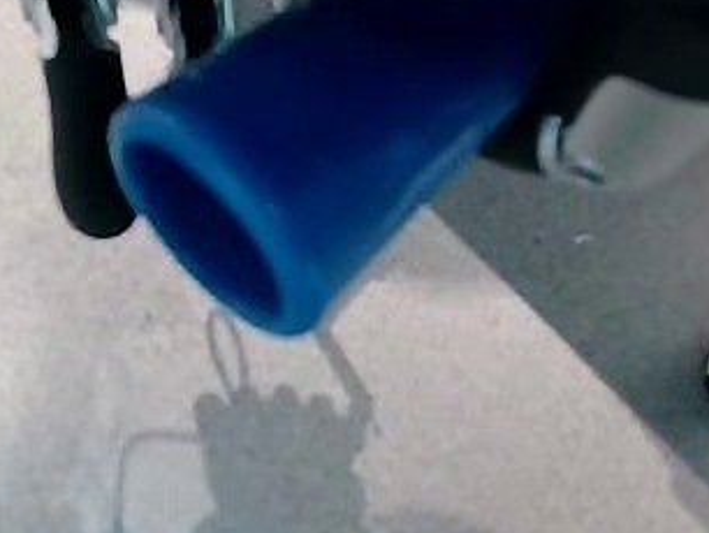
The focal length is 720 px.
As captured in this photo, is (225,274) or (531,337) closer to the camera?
(225,274)

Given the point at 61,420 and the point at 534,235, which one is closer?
the point at 61,420

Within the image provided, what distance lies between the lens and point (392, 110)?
0.081 metres

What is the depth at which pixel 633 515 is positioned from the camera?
0.434 m

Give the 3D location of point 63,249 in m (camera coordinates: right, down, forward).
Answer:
(-0.161, -0.010, 0.388)

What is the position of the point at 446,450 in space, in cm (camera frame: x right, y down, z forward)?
(5.1, 10.4, 41.4)

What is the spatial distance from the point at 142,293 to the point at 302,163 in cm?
33.8

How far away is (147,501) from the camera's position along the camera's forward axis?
0.355 meters

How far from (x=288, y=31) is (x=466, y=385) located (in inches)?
14.59

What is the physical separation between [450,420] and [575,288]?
0.419 feet

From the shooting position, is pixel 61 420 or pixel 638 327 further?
pixel 638 327

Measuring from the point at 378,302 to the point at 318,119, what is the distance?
359 mm

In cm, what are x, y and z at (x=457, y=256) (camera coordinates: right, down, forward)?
(6.4, -0.7, 46.2)

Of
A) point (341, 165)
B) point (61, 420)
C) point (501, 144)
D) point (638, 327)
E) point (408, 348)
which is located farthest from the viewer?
point (638, 327)

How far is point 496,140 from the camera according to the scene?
3.89 inches

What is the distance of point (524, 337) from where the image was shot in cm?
45.6

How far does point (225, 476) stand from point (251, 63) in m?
0.326

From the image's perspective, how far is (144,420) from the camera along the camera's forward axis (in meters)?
0.369

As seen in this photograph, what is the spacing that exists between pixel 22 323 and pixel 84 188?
0.923 feet

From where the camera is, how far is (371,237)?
0.079 metres

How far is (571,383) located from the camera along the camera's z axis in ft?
1.487

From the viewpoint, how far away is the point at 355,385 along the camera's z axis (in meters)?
0.411

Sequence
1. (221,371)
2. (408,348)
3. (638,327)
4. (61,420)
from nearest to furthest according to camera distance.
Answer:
(61,420) < (221,371) < (408,348) < (638,327)
